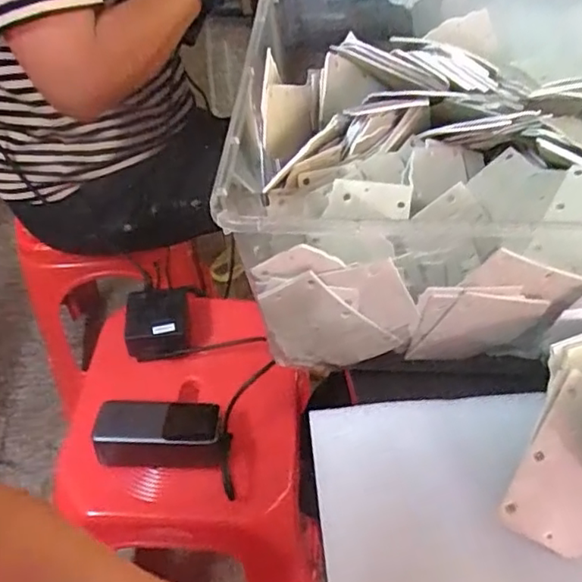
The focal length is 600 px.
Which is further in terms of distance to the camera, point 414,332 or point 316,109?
point 316,109

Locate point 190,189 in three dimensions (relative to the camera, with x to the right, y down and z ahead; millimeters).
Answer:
(-142, -143, 852)

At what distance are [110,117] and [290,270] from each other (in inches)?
20.41

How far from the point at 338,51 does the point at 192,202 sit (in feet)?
1.428

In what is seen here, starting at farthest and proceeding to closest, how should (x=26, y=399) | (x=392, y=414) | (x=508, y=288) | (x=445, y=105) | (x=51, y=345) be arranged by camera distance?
(x=26, y=399) > (x=51, y=345) > (x=445, y=105) > (x=392, y=414) > (x=508, y=288)

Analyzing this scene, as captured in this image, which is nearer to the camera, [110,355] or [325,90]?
[325,90]

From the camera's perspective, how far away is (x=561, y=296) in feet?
1.072

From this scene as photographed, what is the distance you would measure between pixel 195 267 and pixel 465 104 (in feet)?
2.476

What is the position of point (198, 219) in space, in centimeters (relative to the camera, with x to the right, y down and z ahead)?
(-13.7, -10.6, 88.6)

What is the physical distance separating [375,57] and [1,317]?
1.307 m

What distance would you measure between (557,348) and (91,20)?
0.577 metres

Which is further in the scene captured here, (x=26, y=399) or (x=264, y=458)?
(x=26, y=399)

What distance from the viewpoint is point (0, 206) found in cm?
182.1

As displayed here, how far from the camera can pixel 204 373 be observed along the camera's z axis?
0.755 metres

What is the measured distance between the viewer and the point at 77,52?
25.13 inches

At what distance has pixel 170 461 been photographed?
0.646m

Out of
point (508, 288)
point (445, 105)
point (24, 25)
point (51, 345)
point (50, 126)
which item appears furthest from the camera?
point (51, 345)

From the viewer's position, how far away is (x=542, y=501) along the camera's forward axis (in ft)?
0.993

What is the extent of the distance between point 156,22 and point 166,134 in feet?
0.620

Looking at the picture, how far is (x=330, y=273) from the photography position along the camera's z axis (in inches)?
12.85

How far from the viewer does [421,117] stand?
0.463m

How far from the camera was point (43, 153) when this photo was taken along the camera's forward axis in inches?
31.37

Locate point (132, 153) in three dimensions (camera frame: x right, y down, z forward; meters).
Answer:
(-0.215, -0.187, 0.817)
